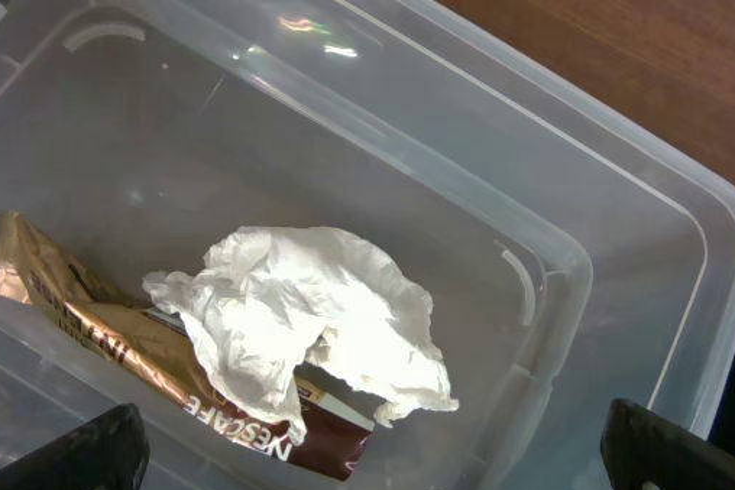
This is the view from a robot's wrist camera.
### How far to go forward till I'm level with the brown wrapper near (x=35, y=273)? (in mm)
Around 94mm.

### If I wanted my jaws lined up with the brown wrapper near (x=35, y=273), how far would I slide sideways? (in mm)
137mm to the left.

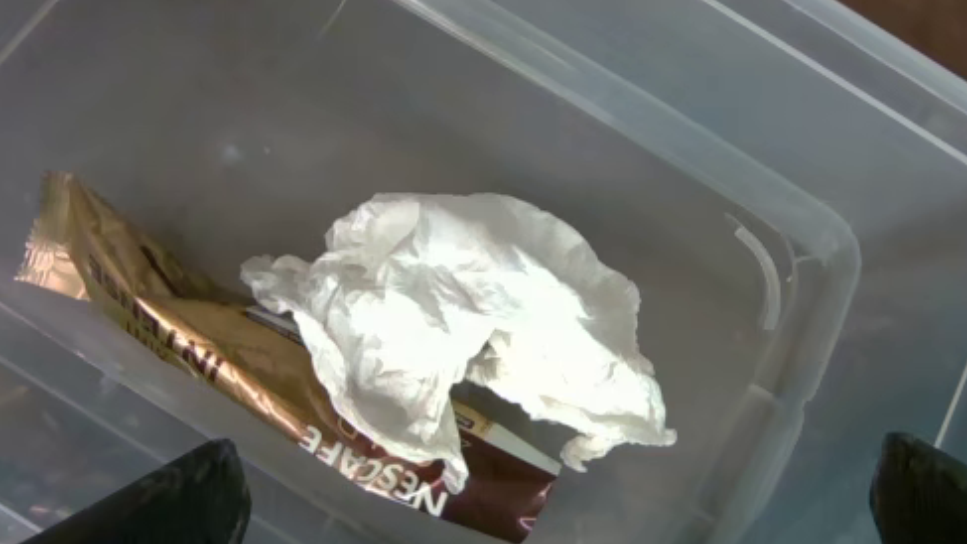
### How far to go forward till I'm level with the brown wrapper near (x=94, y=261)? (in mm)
Around 94mm.

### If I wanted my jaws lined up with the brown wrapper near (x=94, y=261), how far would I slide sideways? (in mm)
137mm to the left.

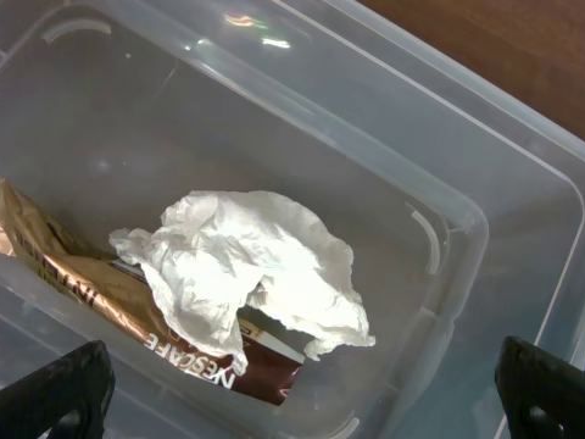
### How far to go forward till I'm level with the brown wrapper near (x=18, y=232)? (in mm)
Around 94mm.

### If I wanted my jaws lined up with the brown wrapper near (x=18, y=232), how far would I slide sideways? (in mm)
137mm to the left.

